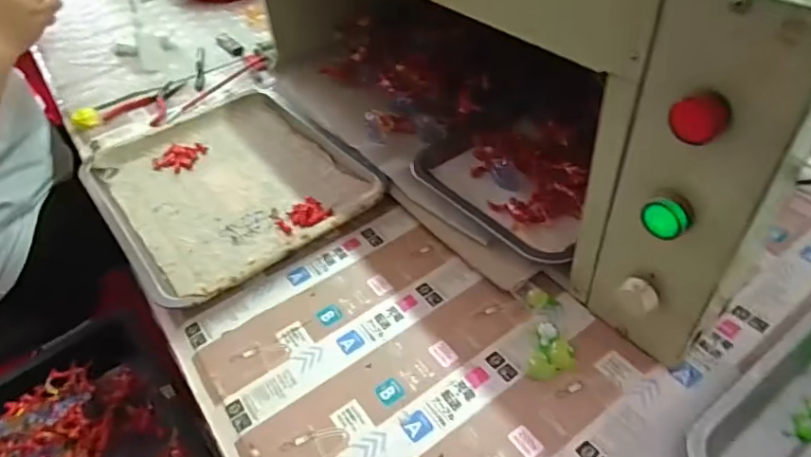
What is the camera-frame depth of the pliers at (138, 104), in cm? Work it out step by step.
Opposite edges: (101, 115), (185, 84)
Real size across the line of sight: about 12.7 cm
Apparent size = sqrt((185 - 101)^2 + (115 - 84)^2) = 90 px
Focal length: about 540 px
Depth = focal length * real size / apparent size = 540 * 12.7 / 90 = 76.2 cm
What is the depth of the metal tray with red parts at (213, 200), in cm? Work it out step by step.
Opposite edges: (150, 294), (369, 168)
Real size across the line of sight: about 29.1 cm
Apparent size = sqrt((369 - 150)^2 + (294 - 168)^2) = 253 px
Depth = focal length * real size / apparent size = 540 * 29.1 / 253 = 62.1 cm
